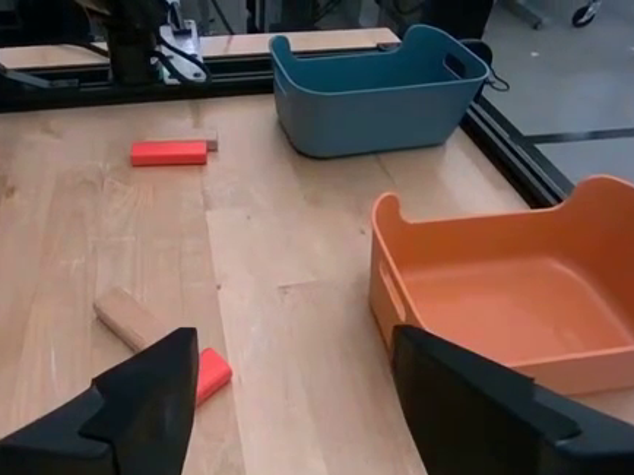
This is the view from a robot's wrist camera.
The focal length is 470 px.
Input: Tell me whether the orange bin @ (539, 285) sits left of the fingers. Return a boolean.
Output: False
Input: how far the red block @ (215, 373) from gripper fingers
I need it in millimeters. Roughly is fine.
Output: 199 millimetres
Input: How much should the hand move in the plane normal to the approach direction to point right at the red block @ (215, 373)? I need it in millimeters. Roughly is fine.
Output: Left 34 millimetres and down 113 millimetres
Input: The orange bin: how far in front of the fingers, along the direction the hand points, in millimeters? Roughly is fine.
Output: 241 millimetres
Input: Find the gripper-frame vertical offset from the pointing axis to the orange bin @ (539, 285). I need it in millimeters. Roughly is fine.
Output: Down 87 millimetres
